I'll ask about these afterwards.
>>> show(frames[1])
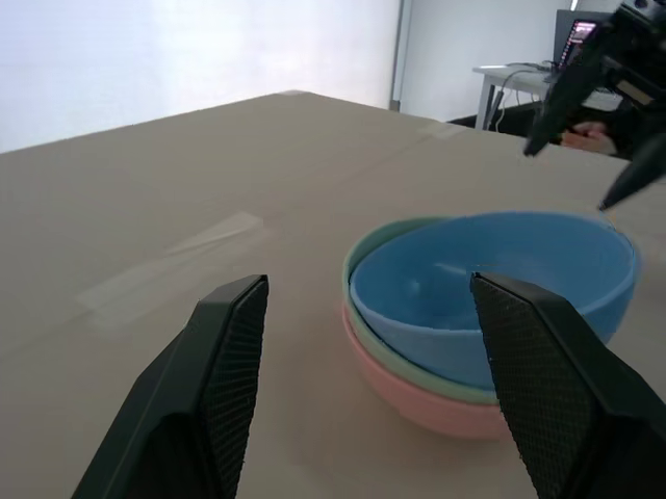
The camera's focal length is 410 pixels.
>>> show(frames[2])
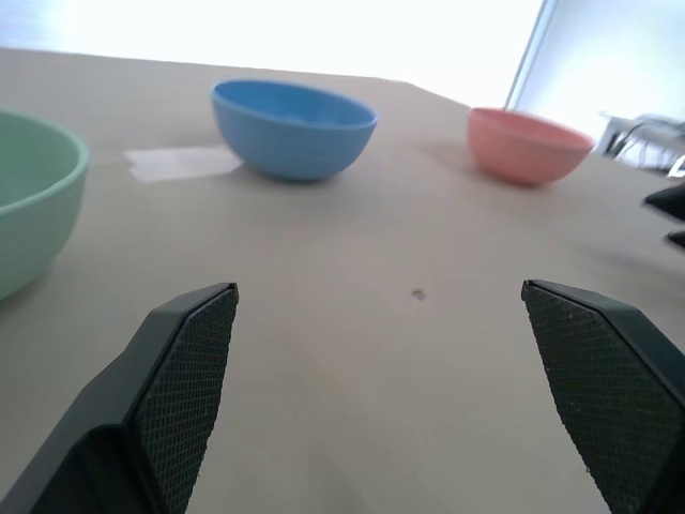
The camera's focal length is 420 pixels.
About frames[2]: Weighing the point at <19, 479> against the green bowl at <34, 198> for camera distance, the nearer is the point at <19, 479>.
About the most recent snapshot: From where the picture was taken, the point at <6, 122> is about 205 mm away.
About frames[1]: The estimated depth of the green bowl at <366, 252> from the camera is 251 mm.
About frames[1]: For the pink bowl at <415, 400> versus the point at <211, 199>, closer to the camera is the pink bowl at <415, 400>.
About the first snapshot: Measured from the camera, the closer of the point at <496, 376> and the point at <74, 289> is the point at <496, 376>.
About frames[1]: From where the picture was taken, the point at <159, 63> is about 899 mm away.
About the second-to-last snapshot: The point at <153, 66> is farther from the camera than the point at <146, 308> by 593 mm.
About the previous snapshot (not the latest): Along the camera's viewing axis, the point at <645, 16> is 225 mm out.
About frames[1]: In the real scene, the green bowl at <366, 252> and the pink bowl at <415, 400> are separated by 94 mm, point to point.
